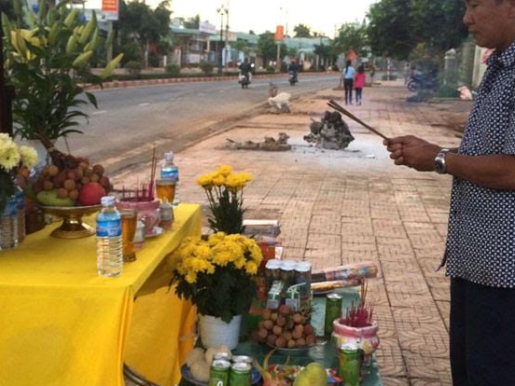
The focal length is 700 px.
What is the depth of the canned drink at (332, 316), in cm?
327.5
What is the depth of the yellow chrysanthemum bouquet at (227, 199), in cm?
362.5
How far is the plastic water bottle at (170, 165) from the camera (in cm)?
346.9
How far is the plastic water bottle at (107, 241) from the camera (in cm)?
227.1
